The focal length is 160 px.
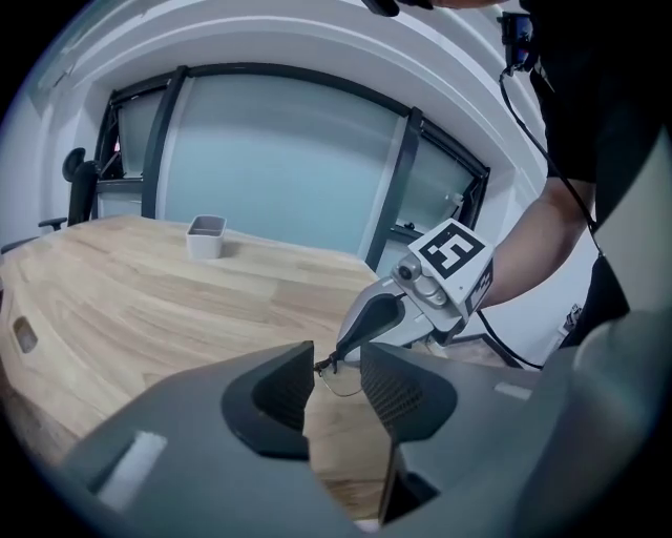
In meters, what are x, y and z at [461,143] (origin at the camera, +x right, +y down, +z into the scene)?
(1.058, -1.048, 0.928)

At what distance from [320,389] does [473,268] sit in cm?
20.0

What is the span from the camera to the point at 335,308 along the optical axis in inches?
12.41

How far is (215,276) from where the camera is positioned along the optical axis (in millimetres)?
290

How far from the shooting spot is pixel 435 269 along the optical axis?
143 mm

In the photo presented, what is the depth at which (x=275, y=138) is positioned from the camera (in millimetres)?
798

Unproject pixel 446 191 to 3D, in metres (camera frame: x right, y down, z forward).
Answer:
(1.020, -0.696, 1.217)

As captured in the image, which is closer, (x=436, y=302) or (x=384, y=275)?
(x=436, y=302)

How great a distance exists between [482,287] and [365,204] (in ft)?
3.517

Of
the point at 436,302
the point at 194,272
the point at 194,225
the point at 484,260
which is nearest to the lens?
the point at 484,260

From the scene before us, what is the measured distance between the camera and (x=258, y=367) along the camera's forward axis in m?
0.070

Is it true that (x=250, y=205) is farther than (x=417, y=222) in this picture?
No

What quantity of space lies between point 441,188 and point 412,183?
1.093 feet

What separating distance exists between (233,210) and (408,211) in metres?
1.368

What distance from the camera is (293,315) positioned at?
262mm

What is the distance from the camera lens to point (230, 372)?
0.060 metres

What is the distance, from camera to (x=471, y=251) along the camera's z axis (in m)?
0.123

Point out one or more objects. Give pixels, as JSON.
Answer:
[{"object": "small pale box", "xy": [208, 235]}]
